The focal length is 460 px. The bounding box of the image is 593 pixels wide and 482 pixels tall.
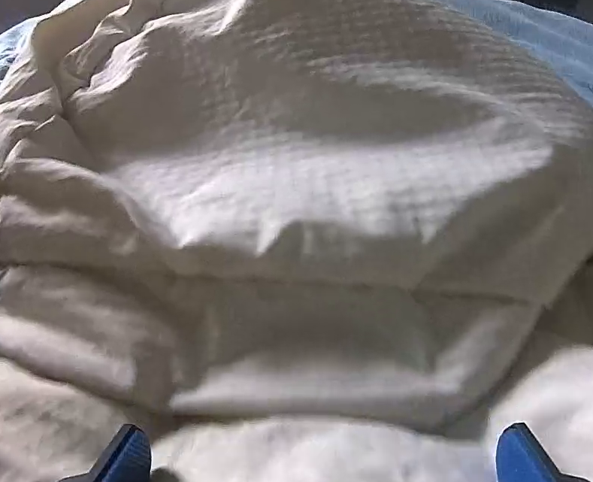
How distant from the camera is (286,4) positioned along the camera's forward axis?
0.560 feet

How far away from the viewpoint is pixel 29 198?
0.146 meters

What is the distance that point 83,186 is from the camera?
5.56 inches

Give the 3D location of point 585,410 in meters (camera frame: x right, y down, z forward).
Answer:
(0.085, 0.047, 0.111)

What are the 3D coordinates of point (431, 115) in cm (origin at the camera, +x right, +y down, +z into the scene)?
(4.6, -4.4, 15.2)

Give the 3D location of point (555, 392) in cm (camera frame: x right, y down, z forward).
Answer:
(7.9, 4.4, 12.0)

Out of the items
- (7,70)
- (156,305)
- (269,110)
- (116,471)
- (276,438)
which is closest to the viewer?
(116,471)

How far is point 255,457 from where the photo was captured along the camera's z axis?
10.4cm

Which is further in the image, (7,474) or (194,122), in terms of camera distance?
(194,122)

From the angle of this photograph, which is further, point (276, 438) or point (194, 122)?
point (194, 122)

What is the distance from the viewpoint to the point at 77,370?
0.117m

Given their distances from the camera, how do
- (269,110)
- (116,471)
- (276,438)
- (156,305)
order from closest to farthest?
(116,471) → (276,438) → (156,305) → (269,110)

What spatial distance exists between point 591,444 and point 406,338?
0.210 feet

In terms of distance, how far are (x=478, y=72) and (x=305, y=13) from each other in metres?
0.071

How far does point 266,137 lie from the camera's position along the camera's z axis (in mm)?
160

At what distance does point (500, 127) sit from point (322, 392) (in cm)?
10.7

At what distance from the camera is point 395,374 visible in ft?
0.404

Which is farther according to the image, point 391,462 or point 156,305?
point 156,305

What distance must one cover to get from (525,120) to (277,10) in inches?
4.06

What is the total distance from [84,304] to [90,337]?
0.036ft

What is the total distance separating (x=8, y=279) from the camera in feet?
0.449

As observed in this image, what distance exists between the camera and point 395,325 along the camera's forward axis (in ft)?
0.431

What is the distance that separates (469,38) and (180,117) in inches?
4.77
